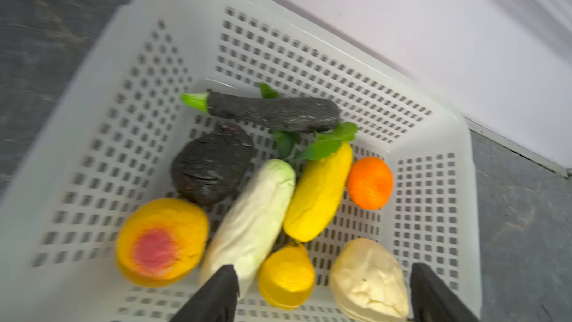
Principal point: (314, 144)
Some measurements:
> Estimate the camera-relative 3D coordinates of the orange ball. Units: meters. Axes: x right, y up, z backward.
(0.060, -0.037, -0.281)
